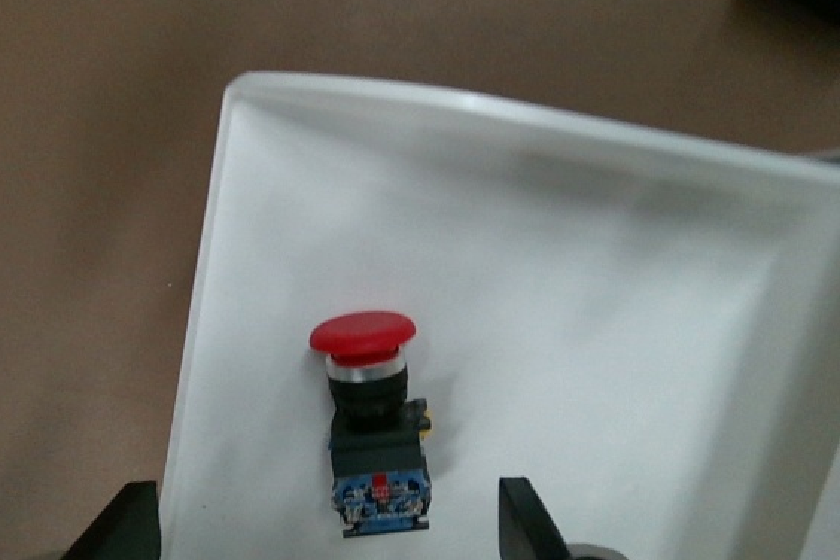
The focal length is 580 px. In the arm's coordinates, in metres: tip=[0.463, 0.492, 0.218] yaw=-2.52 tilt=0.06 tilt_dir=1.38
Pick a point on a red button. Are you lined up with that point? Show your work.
Red button: pixel (358, 338)
Going straight down, the gripper lands at: (352, 369)
Gap right in the image: about 0.002 m
Gap up in the image: about 0.015 m
Image right, in the arm's axes = (cos(yaw), sin(yaw)) = (cos(-2.52), sin(-2.52)) = (-0.813, -0.582)
Image up, in the arm's axes = (-sin(yaw), cos(yaw)) = (0.582, -0.813)
Move = gap right * image right + gap up * image up = 0.002 * (-0.813, -0.582) + 0.015 * (0.582, -0.813) = (0.007, -0.013) m
New position = tip + move = (0.463, 0.492) + (0.007, -0.013) = (0.470, 0.479) m
Length of the move = sqrt(0.007^2 + (-0.013)^2) = 0.015 m
Lined up (within 0.02 m)? 0.015 < 0.02, so yes
